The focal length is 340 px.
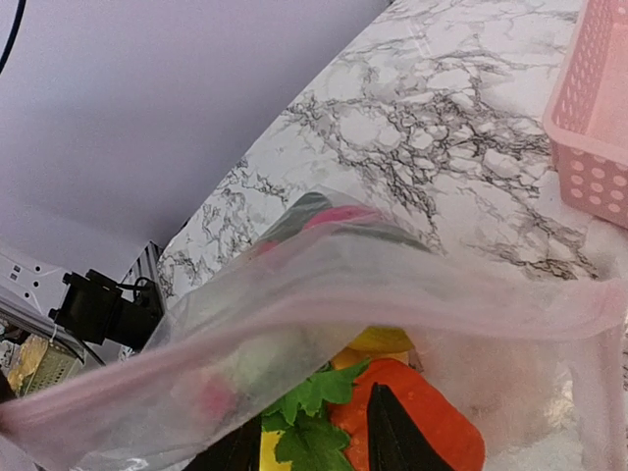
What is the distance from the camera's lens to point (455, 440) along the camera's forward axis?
4.22 inches

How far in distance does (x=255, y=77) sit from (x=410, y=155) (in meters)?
0.377

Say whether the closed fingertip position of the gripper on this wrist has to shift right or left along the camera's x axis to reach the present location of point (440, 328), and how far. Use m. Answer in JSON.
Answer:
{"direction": "right", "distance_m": 0.092}

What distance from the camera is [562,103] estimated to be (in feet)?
0.522

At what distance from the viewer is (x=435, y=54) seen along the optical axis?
378mm

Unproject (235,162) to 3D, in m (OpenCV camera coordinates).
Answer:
(-0.135, -0.133, 0.619)

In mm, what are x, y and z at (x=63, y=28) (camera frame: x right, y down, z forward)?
(-387, -324, 371)

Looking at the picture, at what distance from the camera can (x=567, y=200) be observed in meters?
0.192

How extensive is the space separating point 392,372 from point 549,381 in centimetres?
11.7

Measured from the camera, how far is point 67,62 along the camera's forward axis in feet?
1.317

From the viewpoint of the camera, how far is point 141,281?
0.520 meters

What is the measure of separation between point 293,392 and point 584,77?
0.286m

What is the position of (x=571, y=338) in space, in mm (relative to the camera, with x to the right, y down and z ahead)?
(165, 66, 159)

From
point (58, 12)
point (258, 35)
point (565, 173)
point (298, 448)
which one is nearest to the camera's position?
point (298, 448)

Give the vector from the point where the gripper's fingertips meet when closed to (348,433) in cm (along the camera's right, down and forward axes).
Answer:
(1.4, 2.7, 2.2)

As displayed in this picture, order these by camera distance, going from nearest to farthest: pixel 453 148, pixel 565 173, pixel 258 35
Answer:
pixel 565 173 → pixel 453 148 → pixel 258 35

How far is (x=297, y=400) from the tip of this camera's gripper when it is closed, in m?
0.029

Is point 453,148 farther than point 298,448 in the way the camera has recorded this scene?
Yes

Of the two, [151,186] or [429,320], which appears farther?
[151,186]

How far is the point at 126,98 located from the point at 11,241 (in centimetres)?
35.6

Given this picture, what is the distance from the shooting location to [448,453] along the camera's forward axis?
103mm

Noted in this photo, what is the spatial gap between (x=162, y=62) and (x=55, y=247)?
1.297 feet

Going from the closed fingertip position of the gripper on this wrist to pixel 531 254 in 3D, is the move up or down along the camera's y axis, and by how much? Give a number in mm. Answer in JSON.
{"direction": "up", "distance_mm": 36}

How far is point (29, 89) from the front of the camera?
1.275 ft

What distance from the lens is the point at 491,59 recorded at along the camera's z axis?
315 millimetres

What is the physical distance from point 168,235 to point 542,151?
616mm
